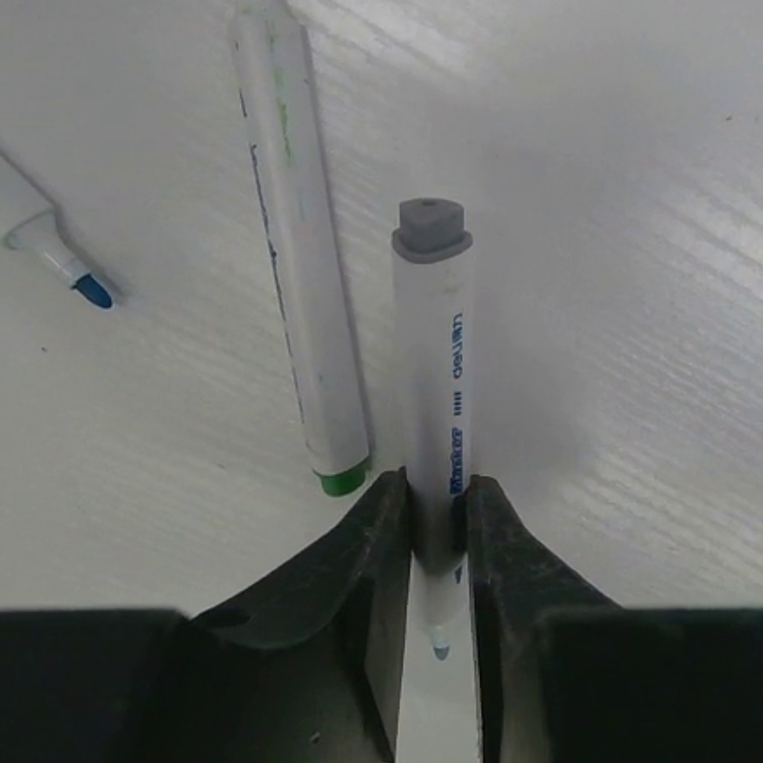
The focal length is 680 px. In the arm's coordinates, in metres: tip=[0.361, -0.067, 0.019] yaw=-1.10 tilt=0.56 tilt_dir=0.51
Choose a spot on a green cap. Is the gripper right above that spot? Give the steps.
Green cap: at (345, 482)
Going straight down, the gripper lands at: (440, 486)
Error right in the picture ≈ -0.022 m
Error up in the picture ≈ 0.000 m
Picture right, in the arm's axes = (cos(yaw), sin(yaw)) = (cos(-1.10), sin(-1.10)) = (0.454, -0.891)
Picture up, in the arm's axes = (-sin(yaw), cos(yaw)) = (0.891, 0.454)
Move = error right × picture right + error up × picture up = -0.022 × (0.454, -0.891) + 0.000 × (0.891, 0.454) = (-0.010, 0.020) m
Target = tip + move = (0.361, -0.067) + (-0.010, 0.020) = (0.351, -0.047) m
Length of the move = √((-0.010)² + 0.020²) = 0.022 m
Lined up (within 0.02 m)? 0.022 ≥ 0.02, so no
